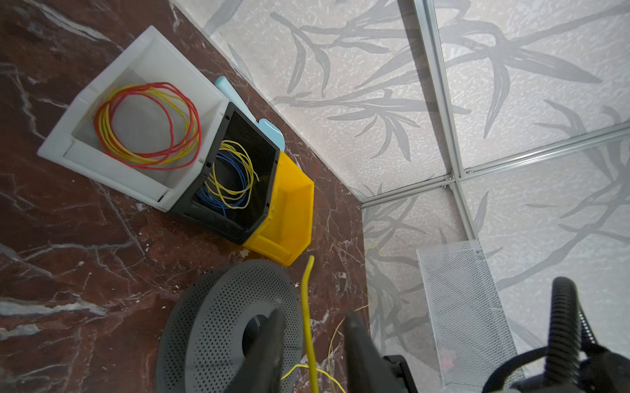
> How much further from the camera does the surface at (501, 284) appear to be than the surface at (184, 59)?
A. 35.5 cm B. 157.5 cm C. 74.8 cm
A. 35.5 cm
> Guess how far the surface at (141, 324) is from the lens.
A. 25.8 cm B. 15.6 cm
A. 25.8 cm
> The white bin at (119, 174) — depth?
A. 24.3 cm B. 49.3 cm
A. 24.3 cm
